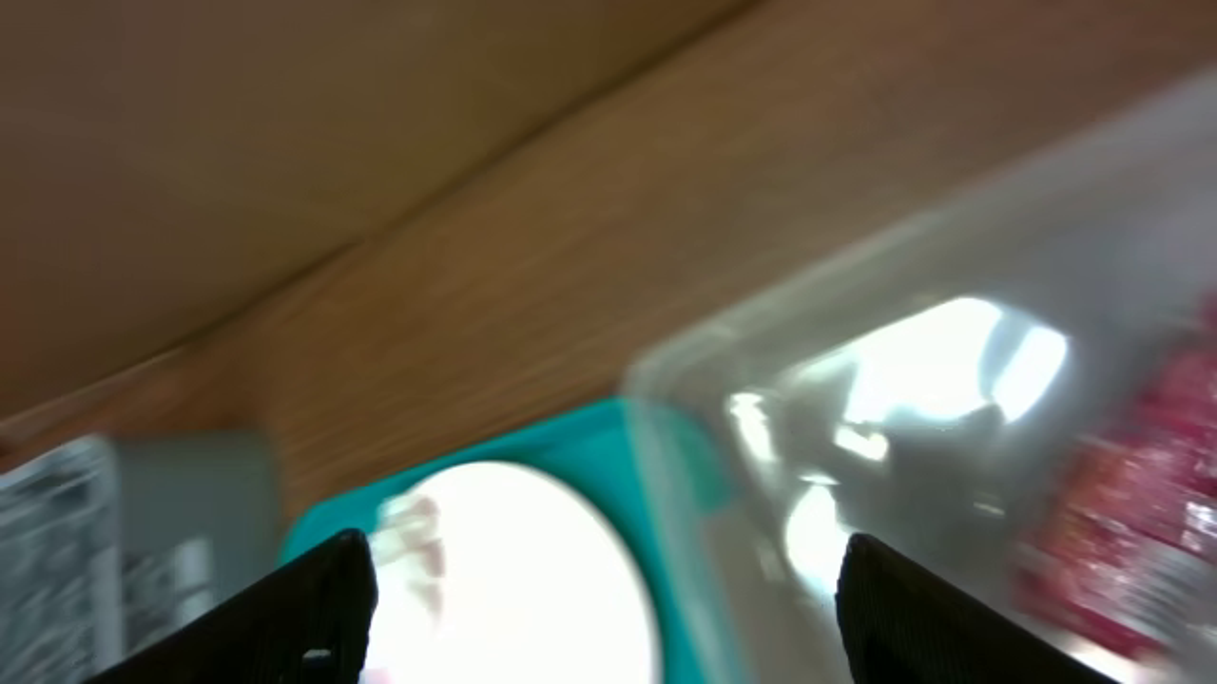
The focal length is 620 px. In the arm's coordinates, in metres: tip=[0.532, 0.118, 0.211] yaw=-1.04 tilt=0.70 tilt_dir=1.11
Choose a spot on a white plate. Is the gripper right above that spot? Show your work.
White plate: at (514, 605)
Where the gripper would land: (796, 472)
Offset right in the image ≈ -0.148 m
Offset up in the image ≈ -0.075 m
Image right, in the arm's axes = (cos(yaw), sin(yaw)) = (cos(-1.04), sin(-1.04)) = (0.506, -0.862)
Image up, in the arm's axes = (-sin(yaw), cos(yaw)) = (0.862, 0.506)
Move = offset right × image right + offset up × image up = -0.148 × (0.506, -0.862) + (-0.075) × (0.862, 0.506) = (-0.140, 0.090) m
Goal = tip + move = (0.532, 0.118) + (-0.140, 0.090) = (0.392, 0.208) m
Length of the move = √((-0.140)² + 0.090²) = 0.166 m
Lined up (within 0.02 m)? 0.166 ≥ 0.02, so no
